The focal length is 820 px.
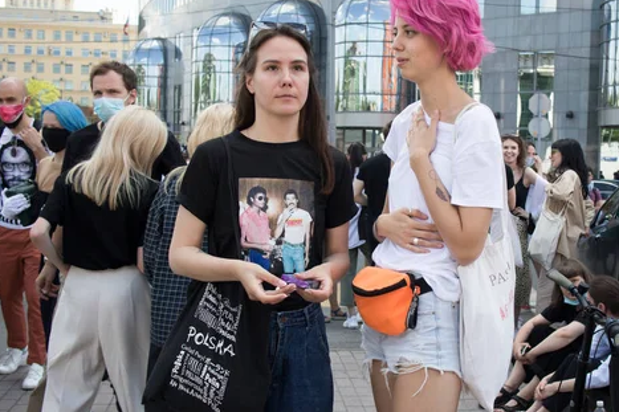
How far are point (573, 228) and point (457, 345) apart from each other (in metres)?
5.63

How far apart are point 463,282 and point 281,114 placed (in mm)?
795

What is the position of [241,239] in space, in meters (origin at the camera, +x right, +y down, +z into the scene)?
(-0.21, 0.10, 2.60)

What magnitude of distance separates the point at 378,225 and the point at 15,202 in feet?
11.3

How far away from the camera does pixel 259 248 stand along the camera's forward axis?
2589 millimetres

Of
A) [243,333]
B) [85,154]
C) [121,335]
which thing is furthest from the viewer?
[85,154]

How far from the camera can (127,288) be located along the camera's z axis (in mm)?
3956

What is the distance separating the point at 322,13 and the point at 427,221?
4489cm

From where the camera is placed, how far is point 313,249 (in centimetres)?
271

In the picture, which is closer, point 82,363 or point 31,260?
point 82,363

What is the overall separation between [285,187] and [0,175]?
436 centimetres

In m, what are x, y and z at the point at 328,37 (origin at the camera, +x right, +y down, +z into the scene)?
(1.03, -9.35, 45.82)

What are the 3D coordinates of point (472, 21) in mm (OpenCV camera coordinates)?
(542, -612, 2729)

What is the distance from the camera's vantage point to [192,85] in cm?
5129

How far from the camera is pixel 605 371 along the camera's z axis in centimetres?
470

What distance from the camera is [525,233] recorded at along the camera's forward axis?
8.13 metres

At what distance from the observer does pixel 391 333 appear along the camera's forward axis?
256cm

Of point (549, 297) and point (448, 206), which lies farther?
point (549, 297)

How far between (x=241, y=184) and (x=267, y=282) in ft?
1.09

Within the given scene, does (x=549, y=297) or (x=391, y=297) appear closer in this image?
(x=391, y=297)

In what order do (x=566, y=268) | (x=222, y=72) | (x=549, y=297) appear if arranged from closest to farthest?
(x=566, y=268)
(x=549, y=297)
(x=222, y=72)

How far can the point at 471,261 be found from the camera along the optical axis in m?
2.60

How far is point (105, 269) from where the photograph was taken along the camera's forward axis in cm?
397
